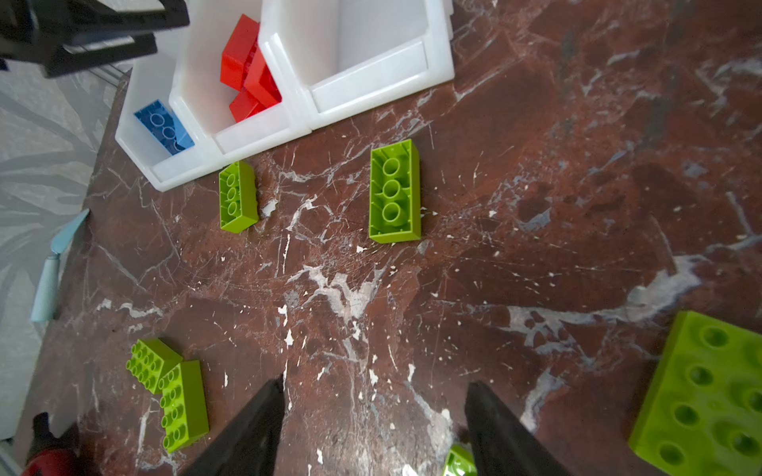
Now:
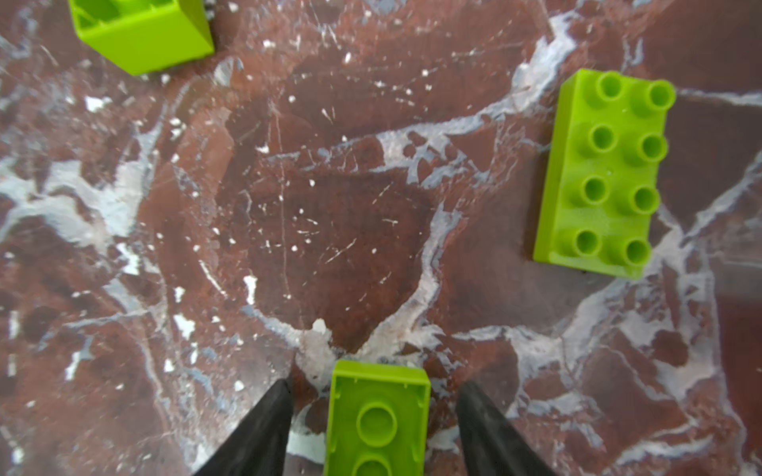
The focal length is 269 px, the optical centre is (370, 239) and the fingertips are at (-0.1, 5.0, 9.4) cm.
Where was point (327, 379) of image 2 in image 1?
[443, 451]
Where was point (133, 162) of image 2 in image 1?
[369, 282]
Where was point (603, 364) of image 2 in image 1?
out of view
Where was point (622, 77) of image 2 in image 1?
[735, 330]
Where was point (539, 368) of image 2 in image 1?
out of view
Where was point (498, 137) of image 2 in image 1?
[607, 336]
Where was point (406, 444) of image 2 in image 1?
out of view
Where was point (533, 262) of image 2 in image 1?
[627, 447]
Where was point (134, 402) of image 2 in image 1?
[340, 407]
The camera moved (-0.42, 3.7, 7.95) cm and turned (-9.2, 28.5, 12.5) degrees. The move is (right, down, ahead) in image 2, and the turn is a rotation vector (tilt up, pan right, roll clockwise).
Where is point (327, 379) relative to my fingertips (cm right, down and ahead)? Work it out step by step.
Match in image 1: (443, 451)
Lens distortion: small, but non-square pixels can throw off triangulation
Estimated depth ≈ 10.0 cm
Right of the camera ≈ -1.6 cm
Down from the camera ≈ 4.9 cm
Offset = (right, down, depth) - fingertips = (-1.6, 4.9, 10.0) - (-0.1, 5.0, 9.4) = (-1.5, -0.1, 0.6) cm
Would the fingertips close on that exact spot? maybe
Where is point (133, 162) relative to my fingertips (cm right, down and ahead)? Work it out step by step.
Match in image 1: (369, 282)
Lens distortion: small
With the camera's turn undone = (369, 282) rotated by (9.2, -28.5, -12.5) degrees = (231, 256)
Shift in x = 231 - 133 = 98 px
Pixels from centre = 231 - 370 = -139 px
Depth = (focal length * move right - pixels from centre * move ahead) / shift = (269 * (-0.42) - (-139) * 7.95) / 98 = (-112.98 - (-1105.05)) / 98 = 992.07 / 98 = 10.1 cm
Right of the camera = (x - centre x) * depth / focal length = (133 - 370) * 10.1 / 269 = -8.9 cm
Down from the camera = (y - centre y) * depth / focal length = (162 - 239) * 10.1 / 269 = -2.9 cm
Offset = (right, down, depth) - fingertips = (-8.9, -2.9, 10.1) - (-0.1, 5.0, 9.4) = (-8.8, -7.9, 0.7) cm
Would the fingertips close on that exact spot? no
